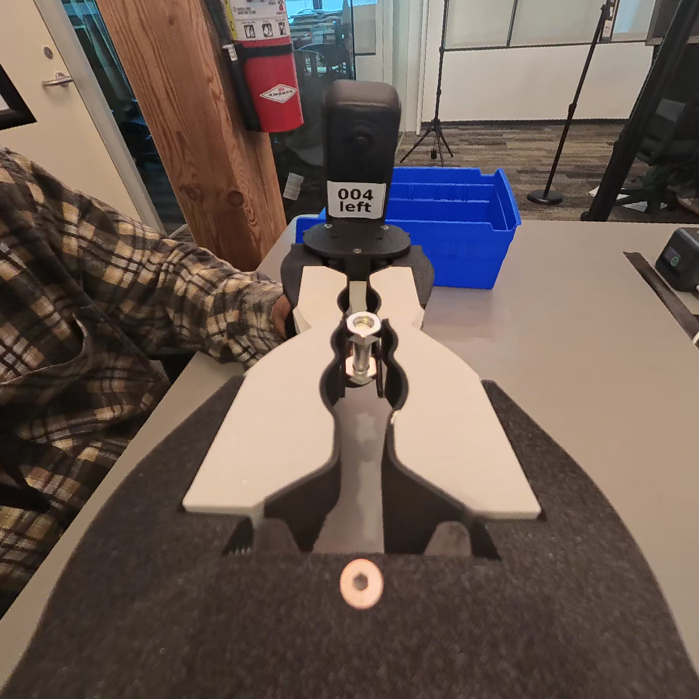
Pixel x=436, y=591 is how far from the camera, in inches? 1.9 inches
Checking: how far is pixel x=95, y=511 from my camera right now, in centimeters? 29.7 centimeters
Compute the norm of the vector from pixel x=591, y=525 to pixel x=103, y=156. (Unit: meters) 2.560 meters
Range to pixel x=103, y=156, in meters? 1.927 meters
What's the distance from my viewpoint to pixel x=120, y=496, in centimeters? 6.6 centimeters
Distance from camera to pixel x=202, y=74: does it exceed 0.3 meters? Yep
